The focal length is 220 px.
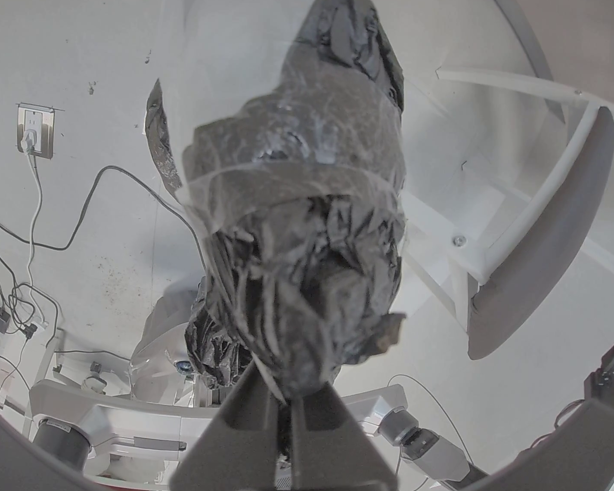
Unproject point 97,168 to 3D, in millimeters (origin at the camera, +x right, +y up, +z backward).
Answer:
(-456, 164, -339)

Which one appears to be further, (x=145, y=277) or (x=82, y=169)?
(x=145, y=277)

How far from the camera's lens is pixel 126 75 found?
261 millimetres

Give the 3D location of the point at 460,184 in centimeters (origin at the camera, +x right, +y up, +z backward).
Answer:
(54.2, 20.3, -68.7)

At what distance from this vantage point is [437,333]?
3.424 ft

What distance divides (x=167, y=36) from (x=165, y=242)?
0.473m

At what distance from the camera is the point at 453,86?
1.531 ft

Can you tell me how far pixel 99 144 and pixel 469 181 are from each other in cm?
109.1

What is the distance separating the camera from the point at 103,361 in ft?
2.516

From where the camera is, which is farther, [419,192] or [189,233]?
[419,192]

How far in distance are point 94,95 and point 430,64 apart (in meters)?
0.770

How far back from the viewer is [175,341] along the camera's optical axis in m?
0.404

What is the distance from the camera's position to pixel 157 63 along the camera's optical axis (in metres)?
0.273

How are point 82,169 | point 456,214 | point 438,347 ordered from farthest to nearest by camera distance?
point 438,347 > point 456,214 > point 82,169

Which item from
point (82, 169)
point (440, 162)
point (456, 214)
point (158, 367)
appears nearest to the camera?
point (82, 169)

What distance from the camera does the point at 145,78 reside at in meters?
0.279

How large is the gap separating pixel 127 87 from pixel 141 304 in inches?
25.28

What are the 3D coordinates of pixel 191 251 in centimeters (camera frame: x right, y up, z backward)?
(-31.0, -2.0, -55.0)

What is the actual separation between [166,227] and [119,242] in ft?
0.492

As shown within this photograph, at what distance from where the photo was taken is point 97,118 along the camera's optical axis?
0.284 meters

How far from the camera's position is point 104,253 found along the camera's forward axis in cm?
46.5

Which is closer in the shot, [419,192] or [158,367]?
[158,367]

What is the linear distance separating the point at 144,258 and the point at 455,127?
38.40 inches
